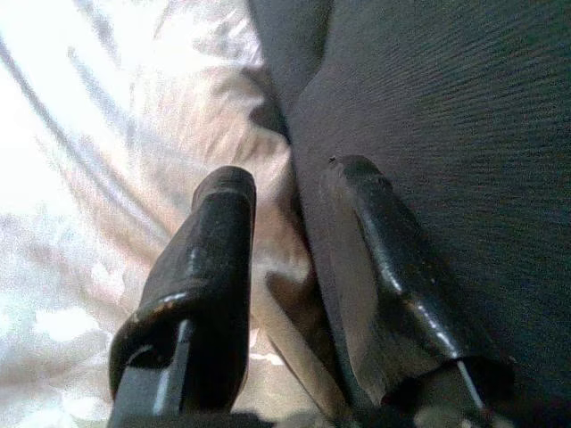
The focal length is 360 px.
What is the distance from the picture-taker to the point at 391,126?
0.12 meters

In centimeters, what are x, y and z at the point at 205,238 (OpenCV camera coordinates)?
(-1.4, 0.5, 6.3)

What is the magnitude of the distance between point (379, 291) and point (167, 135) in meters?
0.21

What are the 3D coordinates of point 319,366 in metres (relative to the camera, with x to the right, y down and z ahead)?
(0.017, 0.076, 0.172)

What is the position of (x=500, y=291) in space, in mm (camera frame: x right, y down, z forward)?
(54, 20, 89)

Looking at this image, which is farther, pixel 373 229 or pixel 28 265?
pixel 28 265

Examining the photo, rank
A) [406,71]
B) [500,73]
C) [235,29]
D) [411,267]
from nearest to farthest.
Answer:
[411,267] < [500,73] < [406,71] < [235,29]

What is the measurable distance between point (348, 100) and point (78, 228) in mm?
161

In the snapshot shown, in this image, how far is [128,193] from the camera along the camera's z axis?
0.21 meters

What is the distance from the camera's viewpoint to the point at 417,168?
0.11m

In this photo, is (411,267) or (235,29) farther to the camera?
(235,29)

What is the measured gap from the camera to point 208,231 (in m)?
0.07

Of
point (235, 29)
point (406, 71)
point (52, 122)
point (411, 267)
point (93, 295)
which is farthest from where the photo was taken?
point (235, 29)

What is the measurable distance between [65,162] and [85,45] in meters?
0.12

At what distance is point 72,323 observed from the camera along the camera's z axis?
0.18 meters

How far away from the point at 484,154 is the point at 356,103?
0.245ft

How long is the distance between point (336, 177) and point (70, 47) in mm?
296

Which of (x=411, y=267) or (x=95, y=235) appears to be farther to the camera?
(x=95, y=235)

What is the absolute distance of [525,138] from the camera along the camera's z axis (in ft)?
0.27

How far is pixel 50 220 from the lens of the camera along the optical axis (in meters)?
0.21

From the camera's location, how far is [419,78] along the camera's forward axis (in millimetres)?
108

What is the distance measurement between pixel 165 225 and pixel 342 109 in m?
0.11

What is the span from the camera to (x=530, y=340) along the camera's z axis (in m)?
0.09
